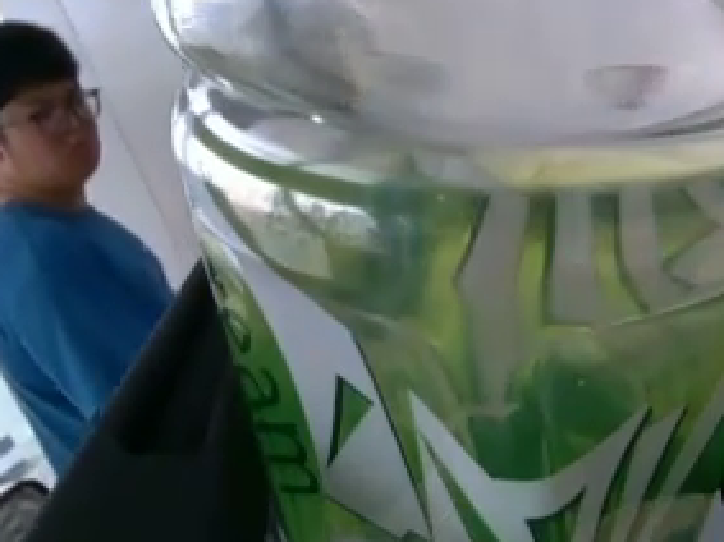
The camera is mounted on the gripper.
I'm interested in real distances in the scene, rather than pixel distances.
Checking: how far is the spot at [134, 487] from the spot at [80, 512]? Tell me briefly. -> 5 mm
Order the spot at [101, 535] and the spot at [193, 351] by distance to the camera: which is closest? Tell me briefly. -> Should be the spot at [101, 535].
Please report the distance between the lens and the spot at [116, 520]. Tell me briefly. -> It's roughly 74 mm from the lens.
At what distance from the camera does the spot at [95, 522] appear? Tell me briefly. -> Depth: 74 mm.
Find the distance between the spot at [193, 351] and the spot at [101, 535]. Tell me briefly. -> approx 26 mm
